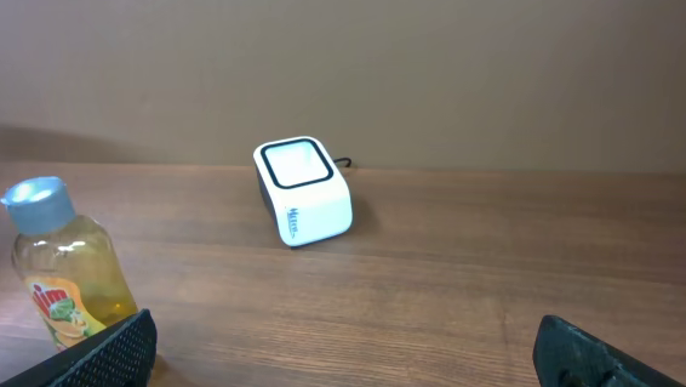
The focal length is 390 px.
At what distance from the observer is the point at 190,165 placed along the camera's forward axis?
0.691 metres

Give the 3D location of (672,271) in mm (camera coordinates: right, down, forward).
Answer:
(323, 76, 380)

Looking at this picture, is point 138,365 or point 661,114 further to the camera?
point 661,114

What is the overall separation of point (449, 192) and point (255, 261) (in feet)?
0.929

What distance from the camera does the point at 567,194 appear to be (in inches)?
20.64

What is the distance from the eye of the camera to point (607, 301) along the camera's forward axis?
34.9 centimetres

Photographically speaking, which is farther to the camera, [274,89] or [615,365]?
[274,89]

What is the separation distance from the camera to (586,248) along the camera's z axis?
1.380 feet

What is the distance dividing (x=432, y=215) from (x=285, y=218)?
0.187m

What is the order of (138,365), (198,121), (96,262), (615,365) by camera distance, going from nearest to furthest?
(615,365) → (138,365) → (96,262) → (198,121)

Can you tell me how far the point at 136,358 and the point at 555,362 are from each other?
0.092m

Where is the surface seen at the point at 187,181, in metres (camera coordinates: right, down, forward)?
(-0.249, -0.019, 0.629)

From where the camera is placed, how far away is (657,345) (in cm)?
30.6

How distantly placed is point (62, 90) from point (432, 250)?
0.668 m

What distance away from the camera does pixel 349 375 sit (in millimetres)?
297

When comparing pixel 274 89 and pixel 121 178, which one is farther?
pixel 121 178

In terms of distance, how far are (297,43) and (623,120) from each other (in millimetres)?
468

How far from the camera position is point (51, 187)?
0.234 meters

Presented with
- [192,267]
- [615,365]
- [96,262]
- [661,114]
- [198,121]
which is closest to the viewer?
[615,365]

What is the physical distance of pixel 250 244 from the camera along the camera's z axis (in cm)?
46.3

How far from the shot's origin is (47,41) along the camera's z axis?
0.628 metres

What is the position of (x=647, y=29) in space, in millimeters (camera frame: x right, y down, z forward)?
(378, -203, 479)

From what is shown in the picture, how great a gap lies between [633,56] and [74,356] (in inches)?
24.87
